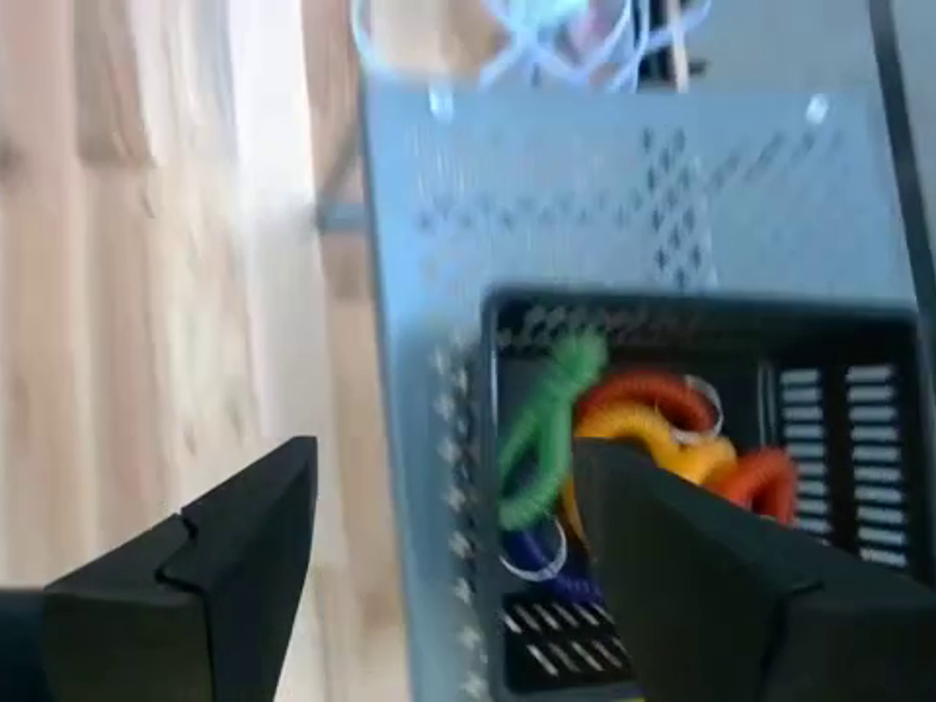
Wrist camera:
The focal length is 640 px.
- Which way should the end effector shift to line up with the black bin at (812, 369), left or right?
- right
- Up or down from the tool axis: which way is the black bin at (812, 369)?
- down
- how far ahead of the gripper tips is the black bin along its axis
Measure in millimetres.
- around 137mm
